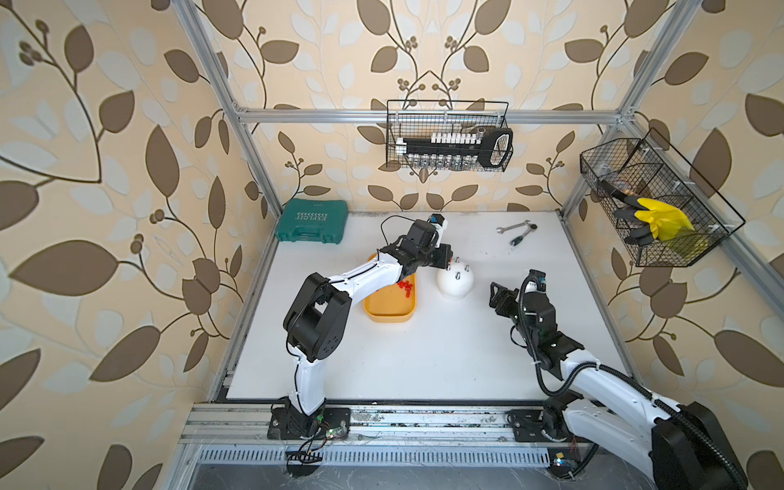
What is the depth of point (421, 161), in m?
0.89
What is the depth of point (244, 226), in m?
1.03
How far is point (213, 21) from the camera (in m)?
0.77
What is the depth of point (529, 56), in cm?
82.3
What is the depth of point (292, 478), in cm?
68.6
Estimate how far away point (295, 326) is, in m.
0.52
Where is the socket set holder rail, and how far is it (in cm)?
(490, 147), 84.8 cm
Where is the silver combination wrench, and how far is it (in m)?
(500, 229), 1.169 m
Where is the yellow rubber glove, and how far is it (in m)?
(664, 221), 0.699 m
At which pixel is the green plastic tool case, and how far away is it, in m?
(301, 220), 1.139 m
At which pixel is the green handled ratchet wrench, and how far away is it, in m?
(515, 241), 1.116 m
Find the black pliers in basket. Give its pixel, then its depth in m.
(641, 234), 0.650 m
